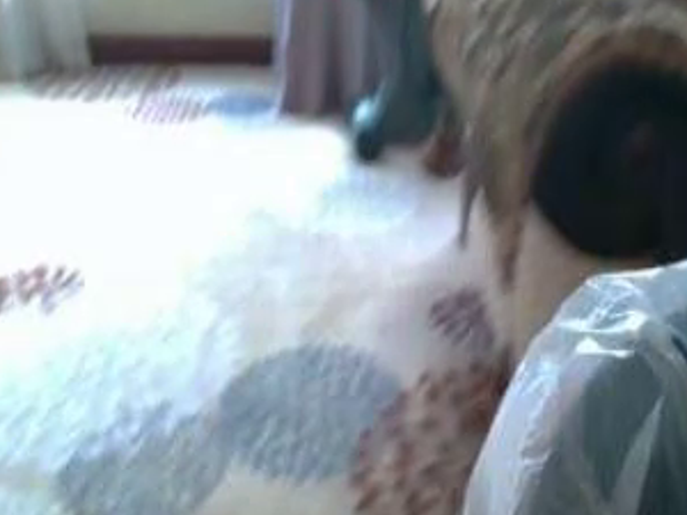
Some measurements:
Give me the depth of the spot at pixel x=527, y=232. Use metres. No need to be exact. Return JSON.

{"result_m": 0.79}

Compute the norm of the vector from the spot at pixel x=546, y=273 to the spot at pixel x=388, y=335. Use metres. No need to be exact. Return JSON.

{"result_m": 0.73}

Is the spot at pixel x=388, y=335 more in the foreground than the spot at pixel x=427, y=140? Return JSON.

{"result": true}

